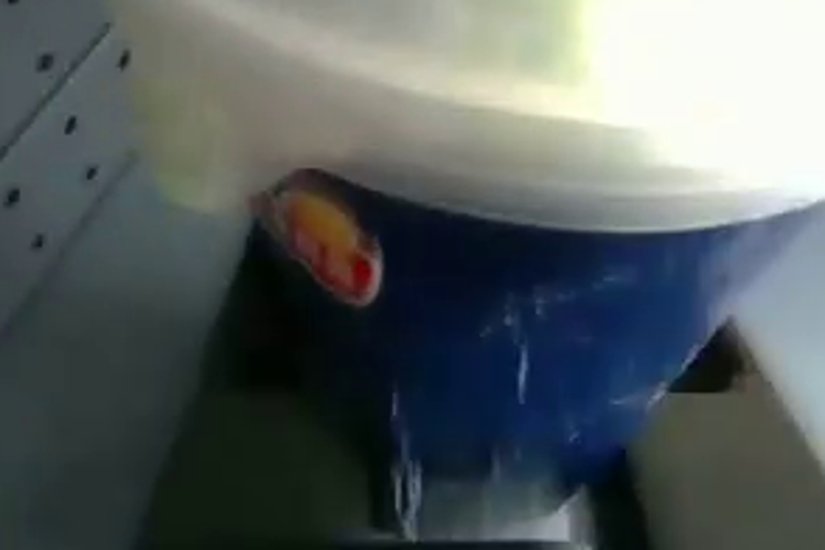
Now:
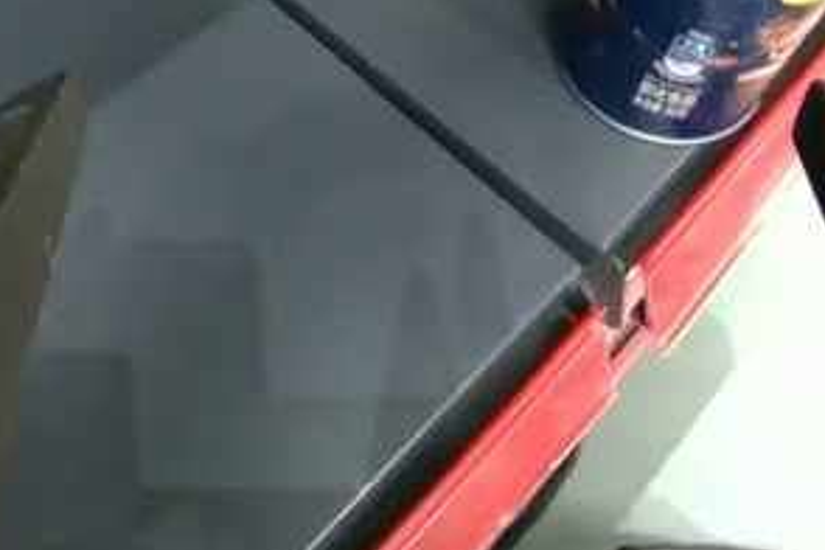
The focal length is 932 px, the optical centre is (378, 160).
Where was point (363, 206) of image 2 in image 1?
out of view
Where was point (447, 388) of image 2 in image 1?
out of view
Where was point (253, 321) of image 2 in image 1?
out of view
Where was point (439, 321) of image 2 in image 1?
out of view
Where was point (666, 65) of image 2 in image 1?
out of view
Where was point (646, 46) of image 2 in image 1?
out of view
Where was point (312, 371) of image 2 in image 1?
out of view
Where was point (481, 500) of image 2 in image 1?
out of view
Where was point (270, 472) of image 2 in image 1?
out of view
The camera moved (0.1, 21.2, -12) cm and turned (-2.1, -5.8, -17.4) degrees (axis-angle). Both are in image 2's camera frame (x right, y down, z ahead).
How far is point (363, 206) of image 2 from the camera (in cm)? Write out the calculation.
In image 1: out of view, so can't triangulate
Estimated depth ≈ 26.7 cm
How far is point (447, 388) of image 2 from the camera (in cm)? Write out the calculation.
In image 1: out of view, so can't triangulate
Estimated depth ≈ 24.0 cm
